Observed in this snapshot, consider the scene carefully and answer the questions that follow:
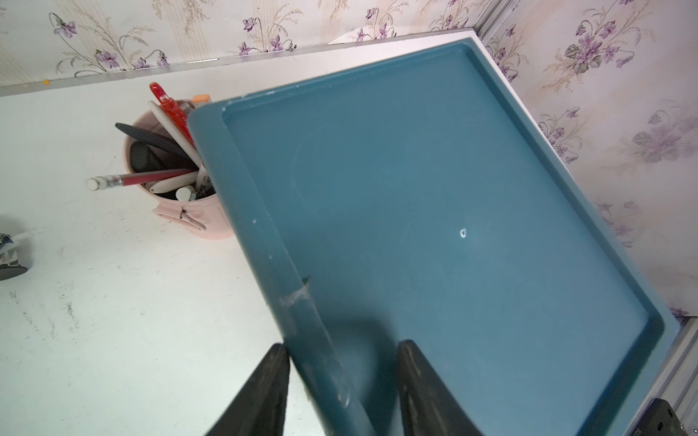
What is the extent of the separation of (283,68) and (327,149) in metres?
0.369

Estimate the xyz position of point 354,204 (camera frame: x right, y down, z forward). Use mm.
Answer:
(5, -5, 116)

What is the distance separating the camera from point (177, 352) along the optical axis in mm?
255

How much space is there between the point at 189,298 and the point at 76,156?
0.698 ft

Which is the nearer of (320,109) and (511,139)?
(320,109)

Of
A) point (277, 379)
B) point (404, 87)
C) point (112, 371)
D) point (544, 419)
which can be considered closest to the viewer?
point (277, 379)

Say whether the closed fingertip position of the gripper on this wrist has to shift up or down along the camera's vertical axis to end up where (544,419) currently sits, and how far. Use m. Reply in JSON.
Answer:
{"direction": "down", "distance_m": 0.035}

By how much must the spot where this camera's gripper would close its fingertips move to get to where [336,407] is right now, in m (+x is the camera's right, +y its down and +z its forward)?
(-0.003, 0.007, -0.017)

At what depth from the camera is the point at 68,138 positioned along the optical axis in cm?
29.5

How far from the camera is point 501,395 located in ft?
0.347

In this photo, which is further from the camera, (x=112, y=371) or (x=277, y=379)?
(x=112, y=371)

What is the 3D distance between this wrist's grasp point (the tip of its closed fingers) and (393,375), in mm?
21

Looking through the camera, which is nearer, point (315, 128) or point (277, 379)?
point (277, 379)

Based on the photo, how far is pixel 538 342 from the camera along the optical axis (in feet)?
0.392

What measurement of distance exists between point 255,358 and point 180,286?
11.2 cm

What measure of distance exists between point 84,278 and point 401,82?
0.353 meters

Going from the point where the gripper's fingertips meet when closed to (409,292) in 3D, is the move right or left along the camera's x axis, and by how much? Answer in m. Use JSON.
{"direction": "right", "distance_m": 0.028}

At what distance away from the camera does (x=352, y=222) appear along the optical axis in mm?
113

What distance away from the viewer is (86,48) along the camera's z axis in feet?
1.057

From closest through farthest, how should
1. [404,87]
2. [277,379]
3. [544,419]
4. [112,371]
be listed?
[277,379] → [544,419] → [404,87] → [112,371]

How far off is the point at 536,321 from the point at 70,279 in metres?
0.403

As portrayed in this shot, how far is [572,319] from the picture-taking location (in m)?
0.130

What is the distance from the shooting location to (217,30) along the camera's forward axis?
0.369 metres

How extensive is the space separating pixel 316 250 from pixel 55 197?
1.163ft

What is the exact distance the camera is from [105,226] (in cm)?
27.4

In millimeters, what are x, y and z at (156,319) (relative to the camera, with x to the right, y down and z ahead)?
(-200, 104, 259)

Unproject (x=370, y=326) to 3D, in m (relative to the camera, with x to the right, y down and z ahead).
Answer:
(0.011, 0.042, 0.099)
